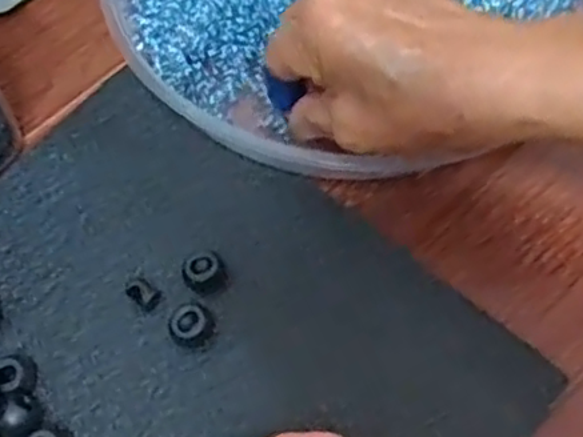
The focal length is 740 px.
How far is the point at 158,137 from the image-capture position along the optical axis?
350 mm

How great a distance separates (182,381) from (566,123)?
0.17m

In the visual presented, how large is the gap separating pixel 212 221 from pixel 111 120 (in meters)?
0.08

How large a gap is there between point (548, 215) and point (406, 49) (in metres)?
0.12

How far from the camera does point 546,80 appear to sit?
0.25m

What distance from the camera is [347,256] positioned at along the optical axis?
322 mm

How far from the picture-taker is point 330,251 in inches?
12.70

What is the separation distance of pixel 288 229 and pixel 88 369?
10.3 centimetres

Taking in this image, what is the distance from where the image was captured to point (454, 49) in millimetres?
261

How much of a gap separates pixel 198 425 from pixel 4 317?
99 mm

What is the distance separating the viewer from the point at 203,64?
0.36m

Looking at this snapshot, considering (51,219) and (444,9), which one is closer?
(444,9)

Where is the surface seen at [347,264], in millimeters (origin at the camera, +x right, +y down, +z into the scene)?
(24, 20, 320)

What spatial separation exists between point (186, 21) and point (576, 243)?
207 millimetres

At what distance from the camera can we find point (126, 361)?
1.007ft

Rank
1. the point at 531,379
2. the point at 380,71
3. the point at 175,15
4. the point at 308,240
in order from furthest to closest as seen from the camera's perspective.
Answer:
the point at 175,15, the point at 308,240, the point at 531,379, the point at 380,71

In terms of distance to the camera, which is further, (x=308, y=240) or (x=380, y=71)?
(x=308, y=240)

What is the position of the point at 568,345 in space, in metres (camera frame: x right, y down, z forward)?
(0.112, 0.052, 0.305)

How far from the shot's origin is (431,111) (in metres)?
0.26

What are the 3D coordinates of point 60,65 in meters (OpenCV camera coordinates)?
(-0.123, -0.081, 0.391)

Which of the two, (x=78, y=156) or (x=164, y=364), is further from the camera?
(x=78, y=156)

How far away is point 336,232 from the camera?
1.068ft

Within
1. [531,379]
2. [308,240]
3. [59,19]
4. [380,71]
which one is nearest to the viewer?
[380,71]
